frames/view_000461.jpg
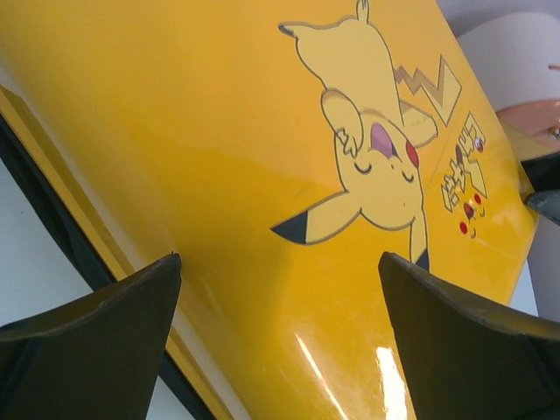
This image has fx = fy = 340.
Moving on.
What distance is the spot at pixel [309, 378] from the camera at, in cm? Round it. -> 17
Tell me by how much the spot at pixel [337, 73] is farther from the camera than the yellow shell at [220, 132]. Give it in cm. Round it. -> 5
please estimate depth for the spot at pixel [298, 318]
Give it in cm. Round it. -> 17
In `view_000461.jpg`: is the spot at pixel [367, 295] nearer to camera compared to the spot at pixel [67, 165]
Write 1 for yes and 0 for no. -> 0
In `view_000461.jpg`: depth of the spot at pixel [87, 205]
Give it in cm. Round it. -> 14
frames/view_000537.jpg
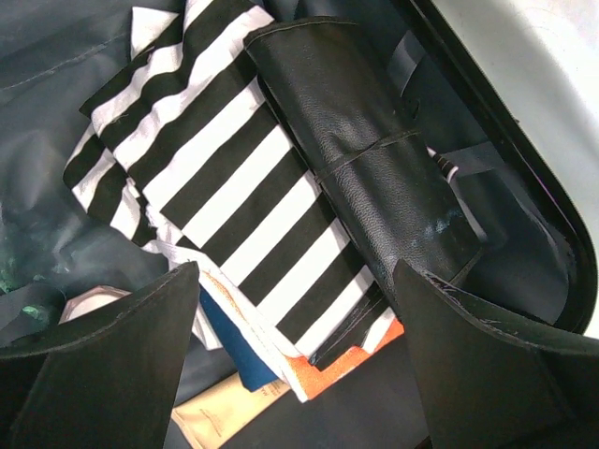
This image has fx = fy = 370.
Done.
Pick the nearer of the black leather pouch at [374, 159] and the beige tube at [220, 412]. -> black leather pouch
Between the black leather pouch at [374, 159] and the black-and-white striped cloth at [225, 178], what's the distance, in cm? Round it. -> 11
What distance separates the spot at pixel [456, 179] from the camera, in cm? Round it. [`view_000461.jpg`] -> 29
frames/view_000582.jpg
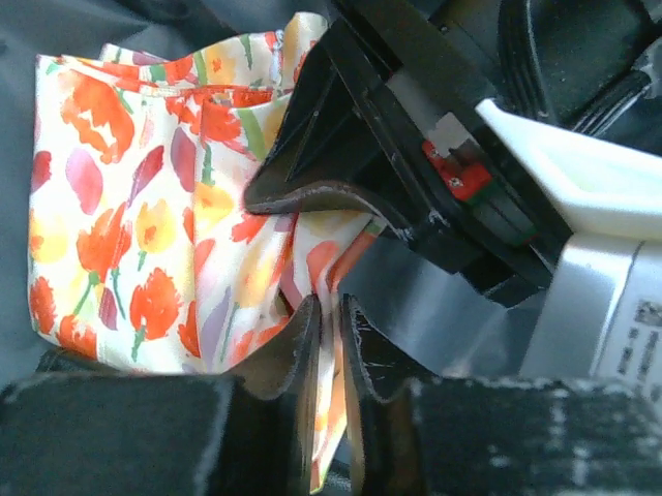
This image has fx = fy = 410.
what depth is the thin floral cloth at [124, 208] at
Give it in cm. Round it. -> 22
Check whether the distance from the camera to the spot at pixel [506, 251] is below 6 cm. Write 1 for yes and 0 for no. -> 0
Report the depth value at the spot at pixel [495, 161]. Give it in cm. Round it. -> 8
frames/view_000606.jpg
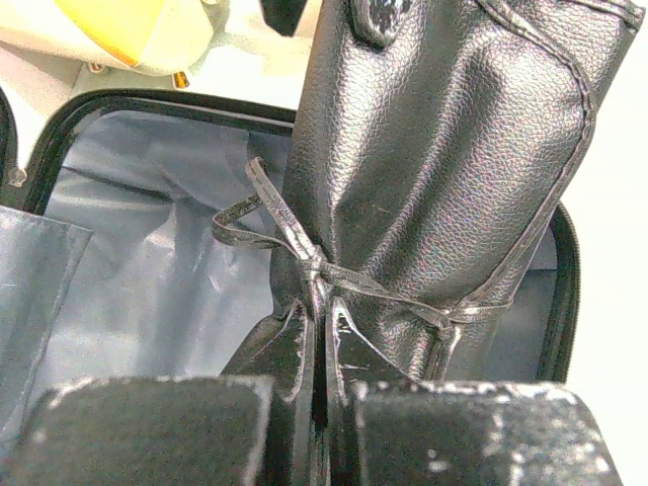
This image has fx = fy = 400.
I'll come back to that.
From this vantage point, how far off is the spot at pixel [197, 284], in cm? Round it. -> 37
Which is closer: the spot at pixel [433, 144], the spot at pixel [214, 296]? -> spot at pixel [433, 144]
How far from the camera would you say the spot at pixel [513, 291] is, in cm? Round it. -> 15
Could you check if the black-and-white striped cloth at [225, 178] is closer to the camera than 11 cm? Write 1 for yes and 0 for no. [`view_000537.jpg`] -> 0
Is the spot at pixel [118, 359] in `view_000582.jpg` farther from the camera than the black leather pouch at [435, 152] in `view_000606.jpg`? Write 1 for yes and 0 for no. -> 1
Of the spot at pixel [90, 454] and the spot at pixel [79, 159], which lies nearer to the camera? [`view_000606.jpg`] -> spot at pixel [90, 454]
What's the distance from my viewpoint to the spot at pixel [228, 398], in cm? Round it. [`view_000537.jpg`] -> 32
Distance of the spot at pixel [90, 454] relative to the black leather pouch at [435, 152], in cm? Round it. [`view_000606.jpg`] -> 12
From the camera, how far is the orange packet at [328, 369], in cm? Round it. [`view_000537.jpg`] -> 28
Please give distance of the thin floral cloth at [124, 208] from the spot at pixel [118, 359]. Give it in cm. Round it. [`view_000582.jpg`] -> 8
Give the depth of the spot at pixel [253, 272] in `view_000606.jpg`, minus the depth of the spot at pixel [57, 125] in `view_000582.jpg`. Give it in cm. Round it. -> 15
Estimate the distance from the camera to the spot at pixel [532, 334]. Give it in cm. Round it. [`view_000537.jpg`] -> 8
